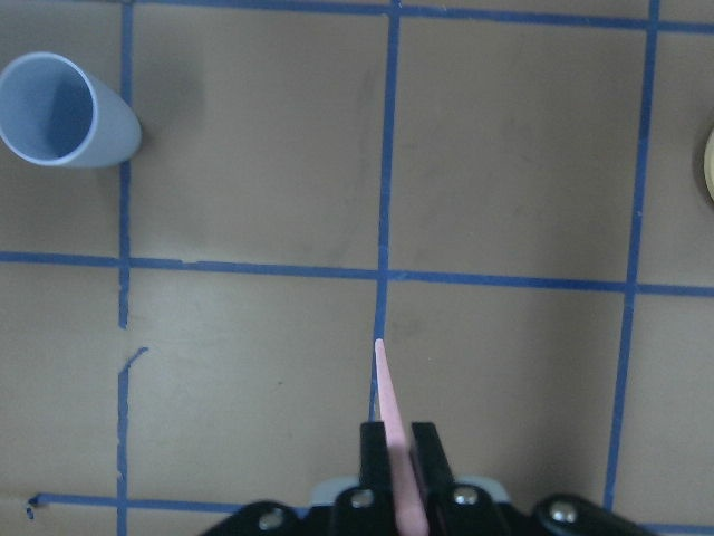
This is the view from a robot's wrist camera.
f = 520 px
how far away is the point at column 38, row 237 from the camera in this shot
approximately 19.3 in
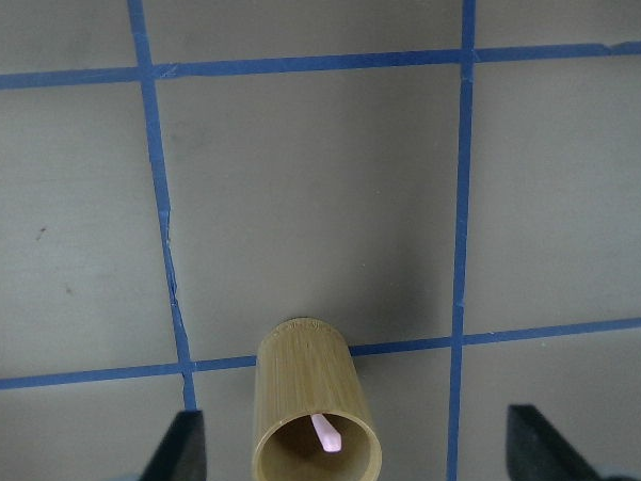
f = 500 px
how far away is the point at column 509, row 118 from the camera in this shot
approximately 15.3 in
